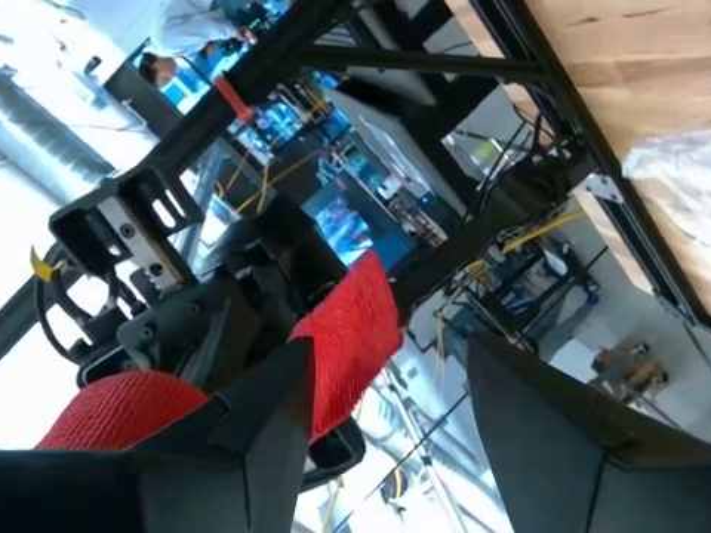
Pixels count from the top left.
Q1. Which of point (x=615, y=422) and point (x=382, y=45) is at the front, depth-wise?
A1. Point (x=615, y=422).

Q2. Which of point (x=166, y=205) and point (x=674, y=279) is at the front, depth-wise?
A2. Point (x=166, y=205).

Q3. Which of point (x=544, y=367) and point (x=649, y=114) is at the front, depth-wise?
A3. Point (x=544, y=367).

